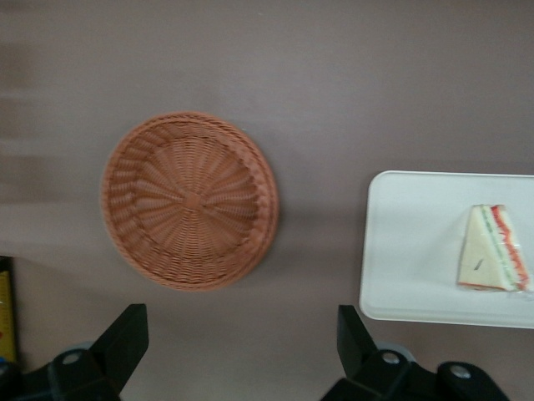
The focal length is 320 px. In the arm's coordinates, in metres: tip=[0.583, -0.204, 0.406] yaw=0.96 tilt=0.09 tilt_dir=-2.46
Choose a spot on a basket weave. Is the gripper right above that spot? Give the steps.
Basket weave: pixel (189, 195)
Going straight down, the gripper lands at: (281, 202)
Offset right in the picture ≈ -0.157 m
Offset up in the picture ≈ 0.013 m
Picture right, in the arm's axes = (cos(yaw), sin(yaw)) = (cos(0.96), sin(0.96)) = (0.574, 0.819)
Picture up, in the arm's axes = (-sin(yaw), cos(yaw)) = (-0.819, 0.574)
Move = offset right × picture right + offset up × picture up = -0.157 × (0.574, 0.819) + 0.013 × (-0.819, 0.574) = (-0.101, -0.121) m
Target = tip + move = (0.583, -0.204) + (-0.101, -0.121) = (0.482, -0.325) m
Distance to move = √((-0.101)² + (-0.121)²) = 0.158 m
Lined up (within 0.02 m)? 0.158 ≥ 0.02, so no
